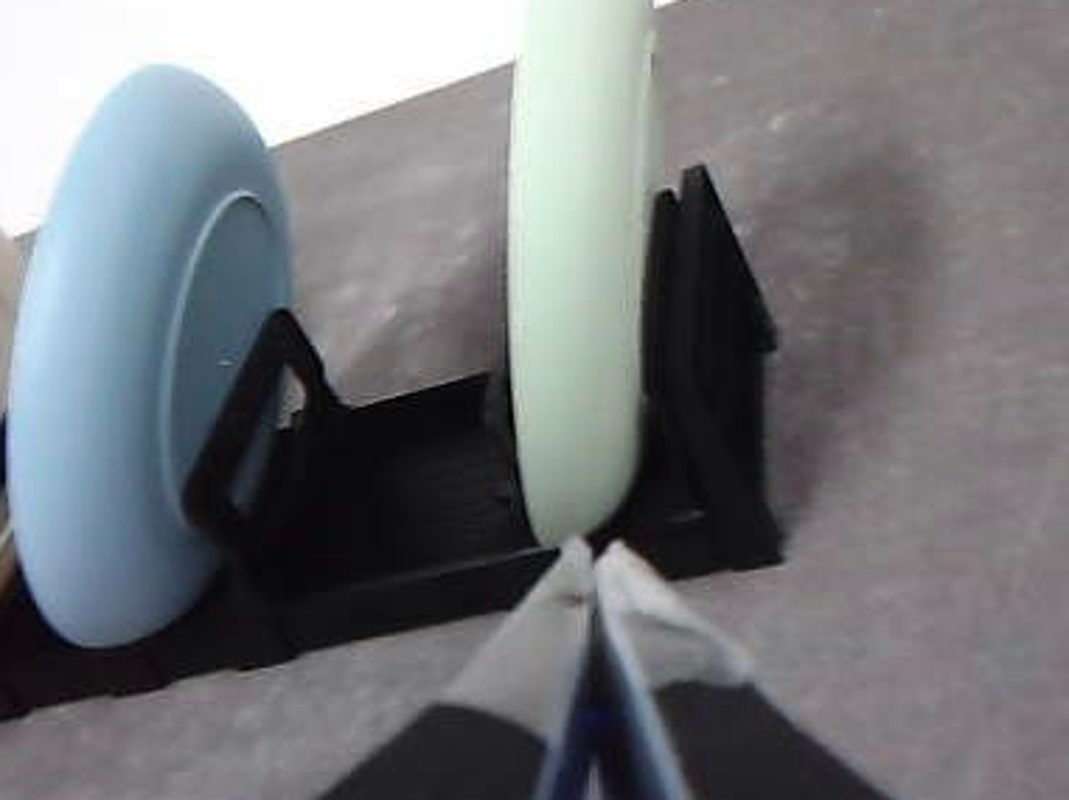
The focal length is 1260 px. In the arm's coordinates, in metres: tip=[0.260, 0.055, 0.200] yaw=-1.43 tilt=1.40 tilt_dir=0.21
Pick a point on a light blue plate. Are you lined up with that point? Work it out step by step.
Light blue plate: pixel (161, 248)
Going straight down, the gripper lands: below the image
Error right in the image ≈ -0.148 m
Error up in the image ≈ 0.229 m
Image right, in the arm's axes = (cos(yaw), sin(yaw)) = (cos(-1.43), sin(-1.43)) = (0.140, -0.990)
Image up, in the arm's axes = (-sin(yaw), cos(yaw)) = (0.990, 0.140)
Move = error right · image right + error up · image up = -0.148 · (0.140, -0.990) + 0.229 · (0.990, 0.140) = (0.206, 0.179) m
Goal = tip + move = (0.260, 0.055) + (0.206, 0.179) = (0.466, 0.234) m
Length of the move = √(0.206² + 0.179²) = 0.273 m
Lined up (within 0.02 m)? 0.273 ≥ 0.02, so no
